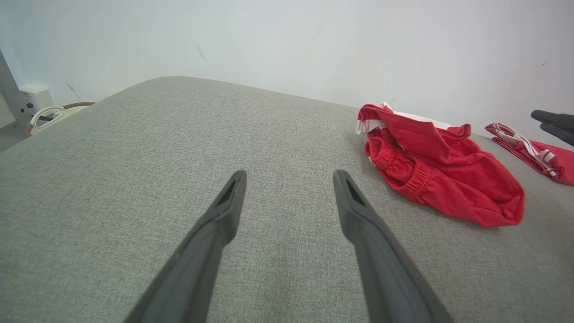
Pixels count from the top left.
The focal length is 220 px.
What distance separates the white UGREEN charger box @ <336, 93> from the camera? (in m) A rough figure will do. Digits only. no white UGREEN charger box in this image
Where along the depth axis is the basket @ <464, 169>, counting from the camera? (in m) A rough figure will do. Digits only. not visible
How far away from the viewer does point <228, 22> sit? (in m) A rough figure will do. Digits only. 0.53
Please compute the straight-line distance between point <470, 279> and point <267, 135>. (in m) A rough figure will do. Digits only. 0.25
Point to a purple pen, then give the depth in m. purple pen not visible
